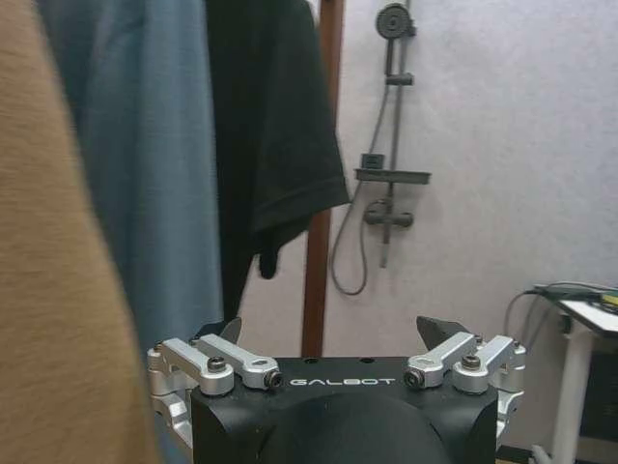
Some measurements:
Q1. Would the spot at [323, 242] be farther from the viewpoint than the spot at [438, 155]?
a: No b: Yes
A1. a

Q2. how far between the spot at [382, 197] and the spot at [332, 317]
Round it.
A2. 2 feet.

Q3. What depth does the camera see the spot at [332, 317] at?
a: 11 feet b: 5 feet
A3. b

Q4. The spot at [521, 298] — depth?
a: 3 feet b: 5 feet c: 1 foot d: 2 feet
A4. b

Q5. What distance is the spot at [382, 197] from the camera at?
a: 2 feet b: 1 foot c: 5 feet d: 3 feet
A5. c

